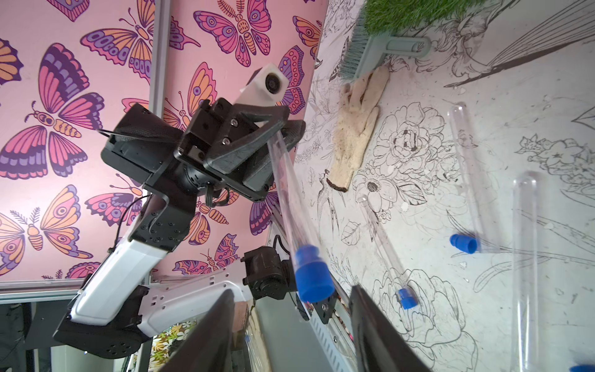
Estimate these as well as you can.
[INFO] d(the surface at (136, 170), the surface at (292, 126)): 193 millimeters
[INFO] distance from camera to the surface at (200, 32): 549 millimeters
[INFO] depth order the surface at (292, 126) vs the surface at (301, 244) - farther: the surface at (292, 126)
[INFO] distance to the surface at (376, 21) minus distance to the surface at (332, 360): -57 millimeters
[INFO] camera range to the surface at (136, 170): 240 millimeters
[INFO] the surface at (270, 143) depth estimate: 167 millimeters
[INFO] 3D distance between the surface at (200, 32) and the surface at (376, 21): 451 millimeters
